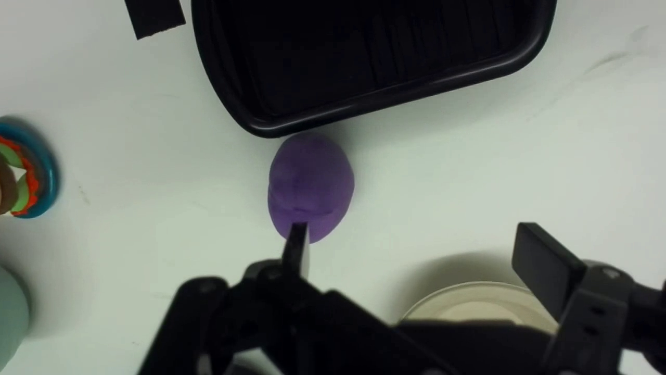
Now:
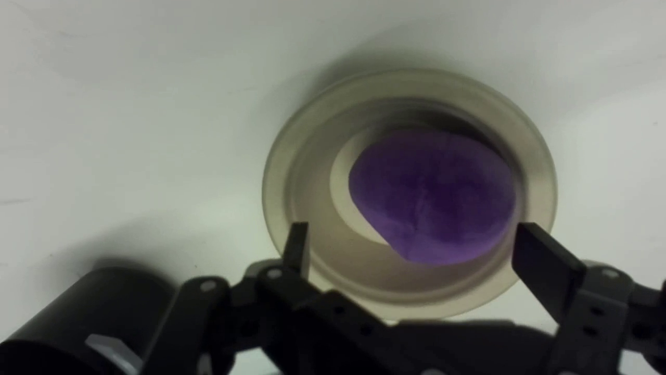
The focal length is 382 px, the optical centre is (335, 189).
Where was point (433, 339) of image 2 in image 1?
on the gripper
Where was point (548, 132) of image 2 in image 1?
hidden
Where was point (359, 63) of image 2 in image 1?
[469, 261]
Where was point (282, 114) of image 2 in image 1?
[407, 280]
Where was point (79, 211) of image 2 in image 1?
hidden
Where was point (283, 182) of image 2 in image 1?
hidden
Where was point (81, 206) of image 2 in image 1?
hidden
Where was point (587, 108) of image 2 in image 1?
hidden
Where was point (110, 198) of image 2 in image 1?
hidden
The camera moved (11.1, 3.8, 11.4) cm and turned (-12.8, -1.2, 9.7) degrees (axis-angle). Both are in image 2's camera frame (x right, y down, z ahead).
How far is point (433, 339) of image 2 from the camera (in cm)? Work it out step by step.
In image 1: it moves with the camera, so can't triangulate
Depth ≈ 9.0 cm
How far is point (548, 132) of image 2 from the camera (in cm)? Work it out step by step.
In image 1: hidden, so can't triangulate
Depth ≈ 21.8 cm
